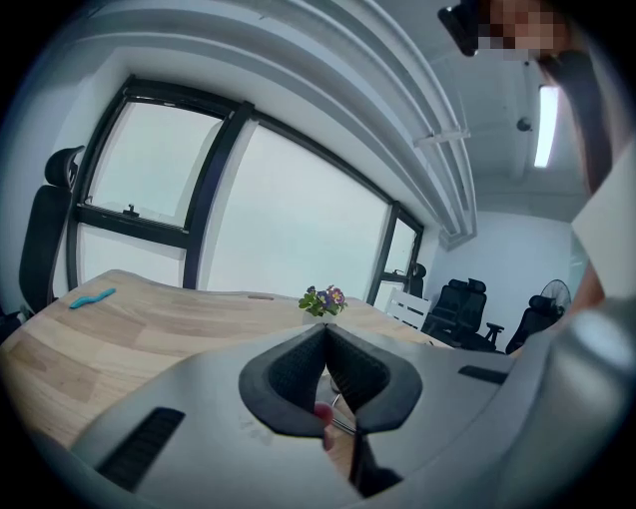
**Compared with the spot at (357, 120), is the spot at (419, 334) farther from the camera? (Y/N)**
N.

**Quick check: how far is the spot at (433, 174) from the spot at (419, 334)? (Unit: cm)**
142.7 centimetres.

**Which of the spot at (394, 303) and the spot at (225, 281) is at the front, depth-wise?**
The spot at (225, 281).

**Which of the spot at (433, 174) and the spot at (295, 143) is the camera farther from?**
The spot at (433, 174).

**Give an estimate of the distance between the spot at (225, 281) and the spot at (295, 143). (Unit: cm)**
109.3 centimetres.

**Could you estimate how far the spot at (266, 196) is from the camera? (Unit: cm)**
93.7 centimetres.

